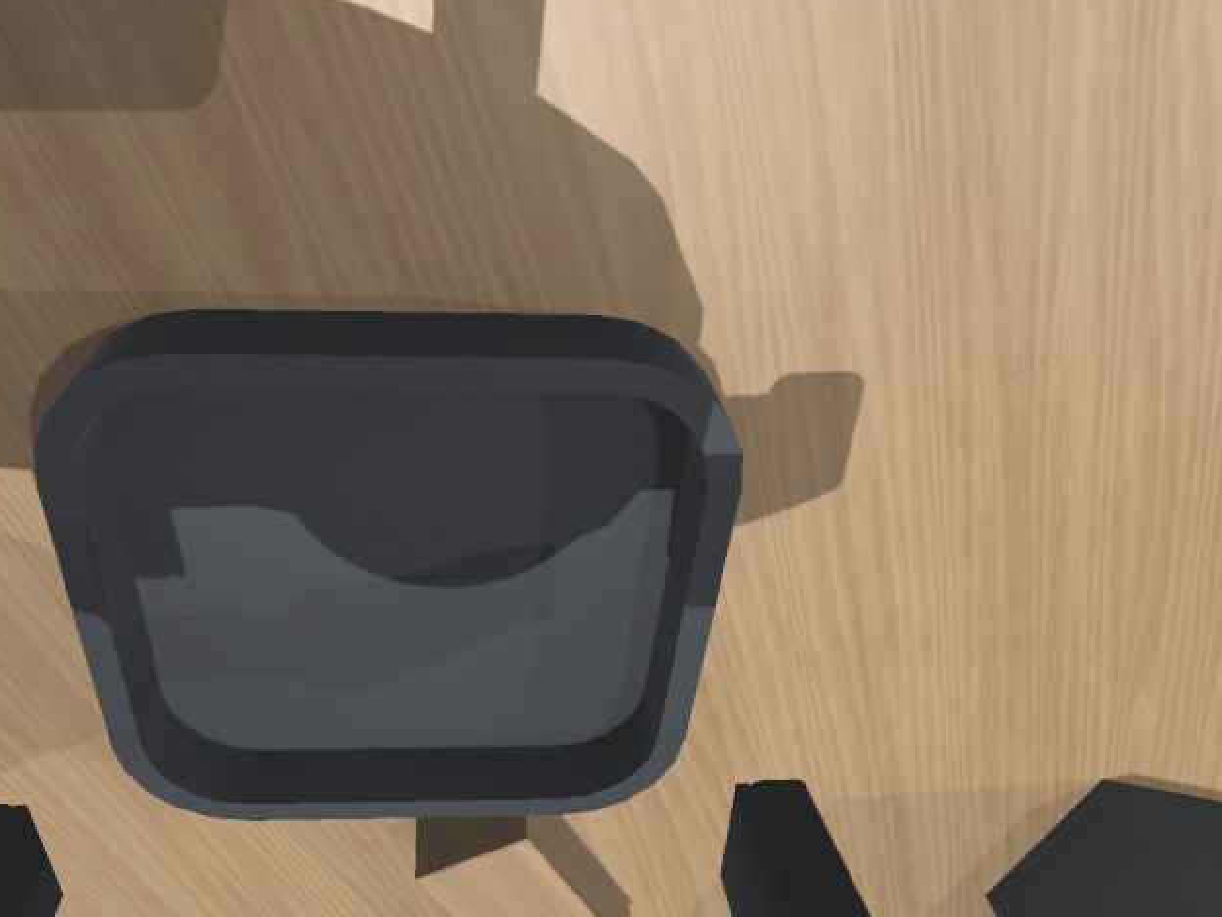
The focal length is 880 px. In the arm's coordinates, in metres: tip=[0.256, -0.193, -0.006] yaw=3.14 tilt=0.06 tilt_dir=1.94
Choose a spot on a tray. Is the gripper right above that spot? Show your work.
Tray: pixel (392, 556)
Going straight down, the gripper lands at: (406, 547)
Gap right in the image ≈ -0.003 m
Gap up in the image ≈ -0.002 m
Image right, in the arm's axes = (cos(yaw), sin(yaw)) = (cos(3.14), sin(3.14)) = (-1.000, 0.002)
Image up, in the arm's axes = (-sin(yaw), cos(yaw)) = (-0.002, -1.000)
Move = gap right × image right + gap up × image up = -0.003 × (-1.000, 0.002) + (-0.002) × (-0.002, -1.000) = (0.003, 0.002) m
Goal = tip + move = (0.256, -0.193) + (0.003, 0.002) = (0.259, -0.191) m
Distance to move = √(0.003² + 0.002²) = 0.004 m
Lined up (within 0.02 m)? 0.004 < 0.02, so yes
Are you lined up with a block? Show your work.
Block: pixel (511, 869)
Going straight down, the gripper lands at: (406, 547)
Gap right in the image ≈ 0.019 m
Gap up in the image ≈ -0.085 m
Image right, in the arm's axes = (cos(yaw), sin(yaw)) = (cos(3.14), sin(3.14)) = (-1.000, 0.002)
Image up, in the arm's axes = (-sin(yaw), cos(yaw)) = (-0.002, -1.000)
Move = gap right × image right + gap up × image up = 0.019 × (-1.000, 0.002) + (-0.085) × (-0.002, -1.000) = (-0.019, 0.085) m
Goal = tip + move = (0.256, -0.193) + (-0.019, 0.085) = (0.237, -0.108) m
Distance to move = √((-0.019)² + 0.085²) = 0.087 m
Lined up (within 0.02 m)? 0.087 ≥ 0.02, so no
